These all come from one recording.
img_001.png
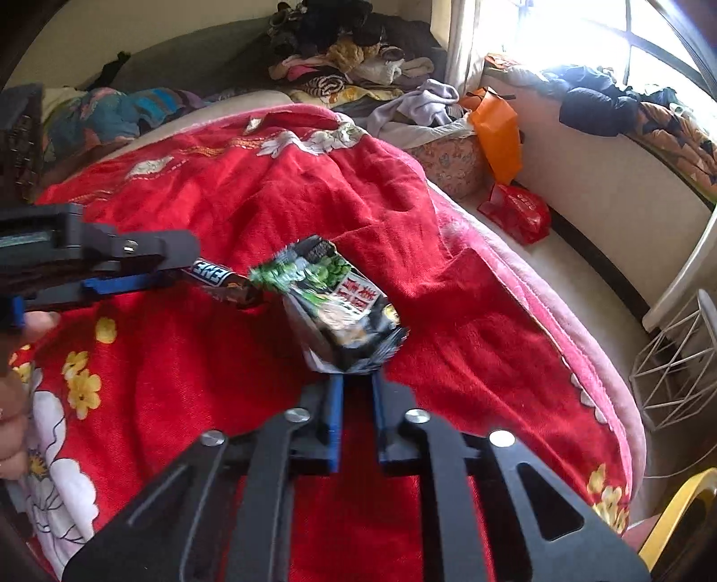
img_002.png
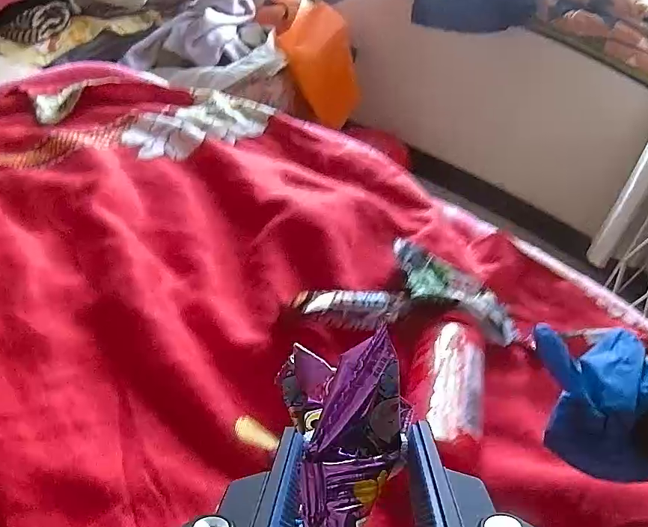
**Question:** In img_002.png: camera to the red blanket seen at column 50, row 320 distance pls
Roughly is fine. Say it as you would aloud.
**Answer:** Nineteen centimetres

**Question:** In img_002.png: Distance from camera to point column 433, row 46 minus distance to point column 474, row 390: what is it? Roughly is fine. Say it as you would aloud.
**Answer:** One hundred twenty-one centimetres

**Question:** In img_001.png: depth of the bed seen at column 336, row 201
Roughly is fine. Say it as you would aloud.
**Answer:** Seventeen centimetres

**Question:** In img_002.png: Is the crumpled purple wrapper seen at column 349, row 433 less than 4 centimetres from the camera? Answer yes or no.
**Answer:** No

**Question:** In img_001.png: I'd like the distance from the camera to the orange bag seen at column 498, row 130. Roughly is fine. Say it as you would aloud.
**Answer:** Ninety-two centimetres

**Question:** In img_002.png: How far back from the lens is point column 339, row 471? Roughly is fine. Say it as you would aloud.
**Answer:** Ten centimetres

